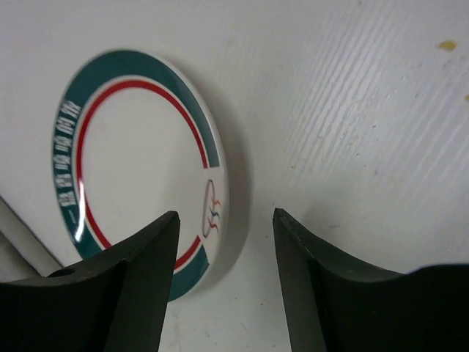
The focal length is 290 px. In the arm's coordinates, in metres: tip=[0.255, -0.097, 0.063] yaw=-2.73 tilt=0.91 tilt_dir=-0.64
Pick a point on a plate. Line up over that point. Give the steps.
Plate: pixel (137, 155)
Going straight down, the gripper lands at: (266, 200)
Error right in the picture ≈ -0.115 m
Error up in the picture ≈ 0.028 m
Picture right, in the arm's axes = (cos(yaw), sin(yaw)) = (cos(-2.73), sin(-2.73)) = (-0.916, -0.400)
Picture up, in the arm's axes = (-sin(yaw), cos(yaw)) = (0.400, -0.916)
Move = error right × picture right + error up × picture up = -0.115 × (-0.916, -0.400) + 0.028 × (0.400, -0.916) = (0.117, 0.020) m
Goal = tip + move = (0.255, -0.097) + (0.117, 0.020) = (0.372, -0.077) m
Distance to move = √(0.117² + 0.020²) = 0.119 m
Lined up before moving (within 0.02 m)? 0.119 ≥ 0.02, so no
